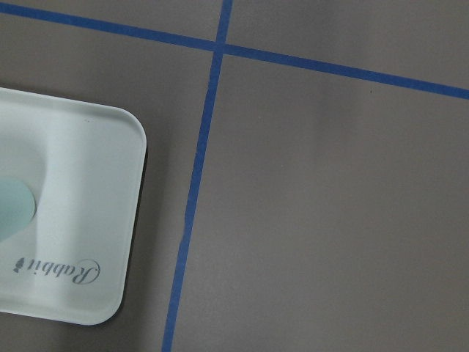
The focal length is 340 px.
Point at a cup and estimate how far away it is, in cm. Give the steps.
Pixel: (12, 208)
Opposite edges: (18, 180), (18, 232)
Size in pixels = 232 - 180 = 52 px
Actual size ≈ 5.4 cm
Depth = focal length * actual size / size in pixels = 340 * 5.4 / 52 = 35.3 cm
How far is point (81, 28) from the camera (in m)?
0.344
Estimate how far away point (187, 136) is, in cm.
35.2
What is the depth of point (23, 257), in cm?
35.3
